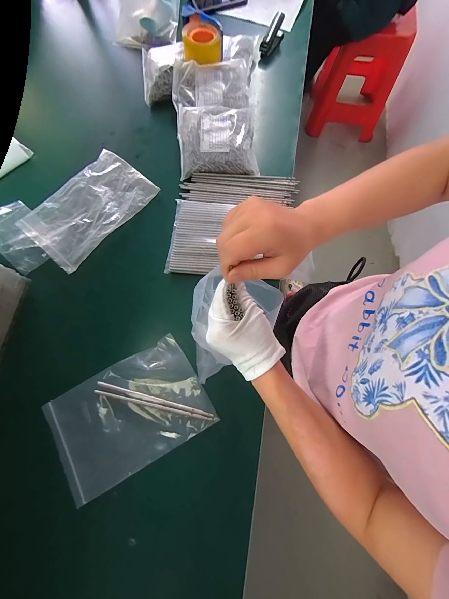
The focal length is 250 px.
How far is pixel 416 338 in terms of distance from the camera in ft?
0.606

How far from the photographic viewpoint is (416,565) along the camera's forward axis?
19.2 centimetres

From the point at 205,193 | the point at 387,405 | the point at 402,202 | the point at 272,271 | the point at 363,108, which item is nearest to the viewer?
the point at 387,405

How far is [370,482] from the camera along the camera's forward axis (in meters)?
0.240

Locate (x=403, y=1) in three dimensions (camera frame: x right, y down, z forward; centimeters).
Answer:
(71.1, -118.0, 97.9)

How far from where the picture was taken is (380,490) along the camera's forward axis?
0.768 ft

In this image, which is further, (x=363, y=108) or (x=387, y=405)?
(x=363, y=108)

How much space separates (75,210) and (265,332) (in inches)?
22.27

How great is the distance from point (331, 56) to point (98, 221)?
4.649 feet

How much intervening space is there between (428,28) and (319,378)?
5.626ft

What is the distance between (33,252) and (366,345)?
67.3 cm

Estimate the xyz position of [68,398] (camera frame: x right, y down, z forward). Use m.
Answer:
(-0.315, 0.199, 0.498)

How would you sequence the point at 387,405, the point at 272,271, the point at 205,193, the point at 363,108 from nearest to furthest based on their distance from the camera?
1. the point at 387,405
2. the point at 272,271
3. the point at 205,193
4. the point at 363,108

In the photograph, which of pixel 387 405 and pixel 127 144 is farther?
pixel 127 144

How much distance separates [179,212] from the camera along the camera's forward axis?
58.2 cm

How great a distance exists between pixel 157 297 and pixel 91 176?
0.344m

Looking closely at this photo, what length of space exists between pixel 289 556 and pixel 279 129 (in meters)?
1.726

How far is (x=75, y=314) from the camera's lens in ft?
1.832

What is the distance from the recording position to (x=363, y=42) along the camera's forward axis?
1066 millimetres

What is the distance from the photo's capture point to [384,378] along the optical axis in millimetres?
198

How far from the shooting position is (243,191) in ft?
1.932

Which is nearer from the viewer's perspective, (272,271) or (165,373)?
(272,271)

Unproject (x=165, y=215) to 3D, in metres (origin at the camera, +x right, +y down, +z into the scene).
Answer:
(-0.143, -0.205, 0.603)
